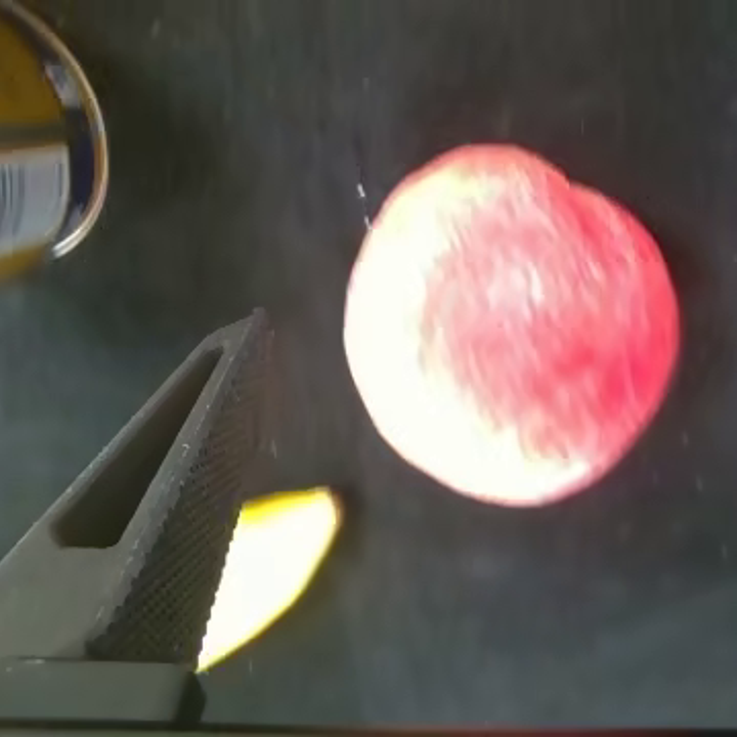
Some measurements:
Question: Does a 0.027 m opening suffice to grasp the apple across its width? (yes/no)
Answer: no

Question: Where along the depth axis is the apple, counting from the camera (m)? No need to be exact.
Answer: 0.11

